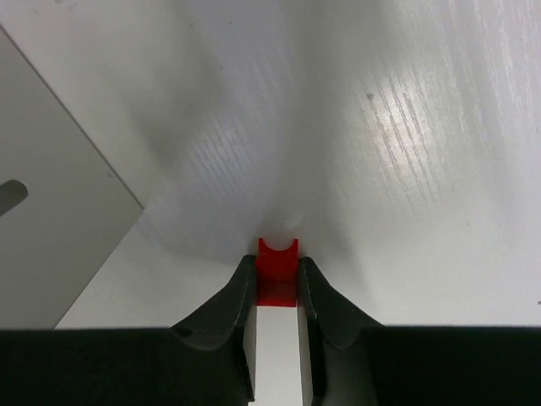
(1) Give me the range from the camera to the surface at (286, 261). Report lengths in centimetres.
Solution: Looks like 13.8 centimetres.
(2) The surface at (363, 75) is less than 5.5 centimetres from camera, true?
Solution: no
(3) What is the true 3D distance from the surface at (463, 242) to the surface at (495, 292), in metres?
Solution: ~0.032 metres
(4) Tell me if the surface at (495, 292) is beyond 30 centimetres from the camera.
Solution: no
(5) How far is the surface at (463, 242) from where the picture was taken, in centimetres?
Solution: About 13.4 centimetres from the camera.
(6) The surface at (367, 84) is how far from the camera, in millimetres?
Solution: Close to 110 millimetres.
